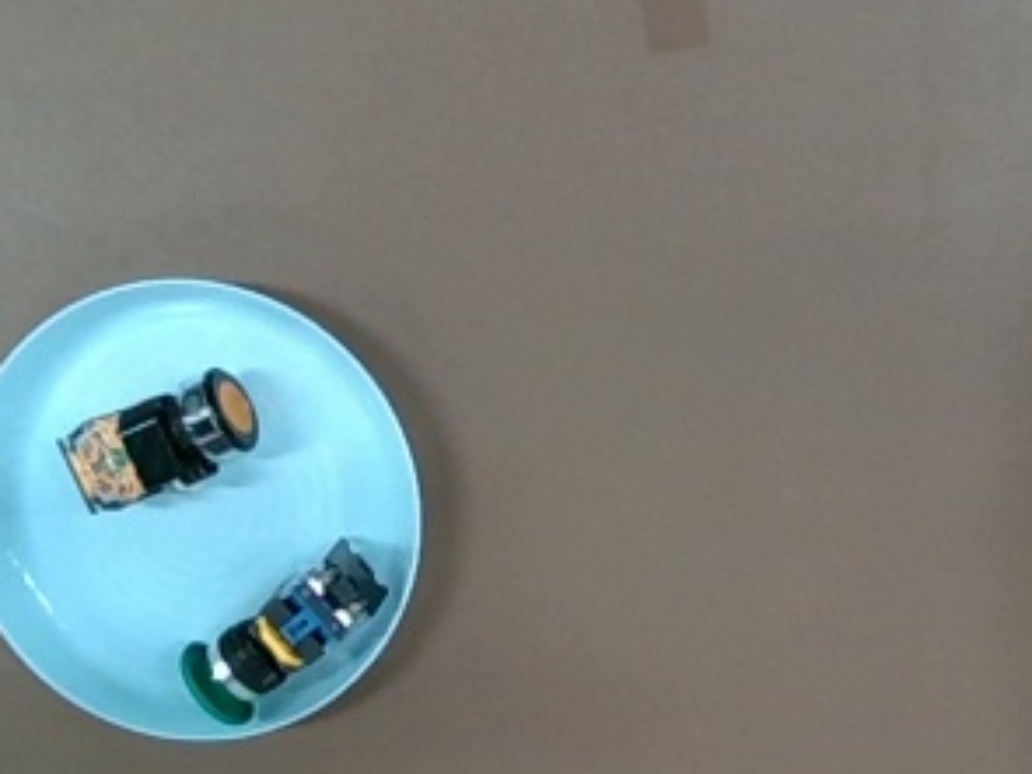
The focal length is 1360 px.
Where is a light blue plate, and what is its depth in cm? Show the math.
Position in the image: (96, 600)
Edges: (190, 281), (190, 737)
Span in the image = 737 - 281 = 456 px
Actual span ≈ 18.2 cm
Distance = focal length * actual span / span in the image = 1360 * 18.2 / 456 = 54.3 cm
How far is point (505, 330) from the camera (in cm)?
53.4
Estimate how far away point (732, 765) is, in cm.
55.4
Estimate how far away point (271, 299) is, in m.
0.521
